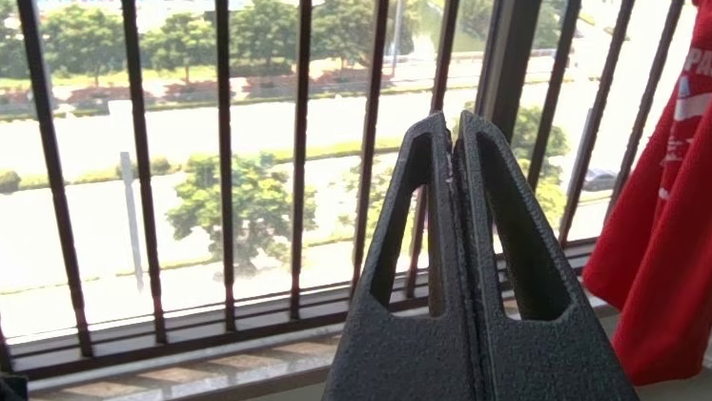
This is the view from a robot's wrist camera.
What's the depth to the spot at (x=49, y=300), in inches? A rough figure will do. Roughly 46 in.
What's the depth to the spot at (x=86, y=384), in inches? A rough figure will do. Roughly 49 in.
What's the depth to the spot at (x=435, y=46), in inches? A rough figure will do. Roughly 42 in.
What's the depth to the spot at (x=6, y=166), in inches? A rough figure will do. Roughly 39 in.
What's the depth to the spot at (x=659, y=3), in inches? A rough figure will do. Roughly 46 in.
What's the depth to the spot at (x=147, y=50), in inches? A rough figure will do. Roughly 37 in.
